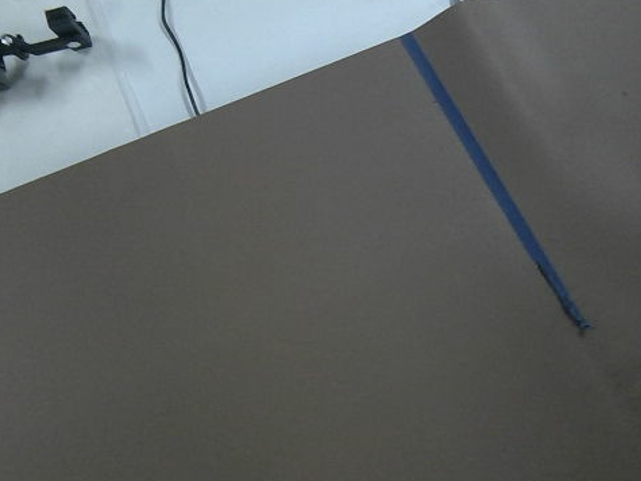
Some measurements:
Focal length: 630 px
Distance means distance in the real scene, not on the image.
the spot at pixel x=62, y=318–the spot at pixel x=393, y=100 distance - 271 mm
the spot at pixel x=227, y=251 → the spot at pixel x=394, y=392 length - 143 mm
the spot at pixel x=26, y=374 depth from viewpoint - 394 mm
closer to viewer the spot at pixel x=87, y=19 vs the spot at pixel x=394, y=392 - the spot at pixel x=394, y=392
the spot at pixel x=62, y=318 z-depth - 407 mm
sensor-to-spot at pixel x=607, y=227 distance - 418 mm
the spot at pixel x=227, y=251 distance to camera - 421 mm
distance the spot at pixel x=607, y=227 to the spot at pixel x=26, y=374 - 389 mm
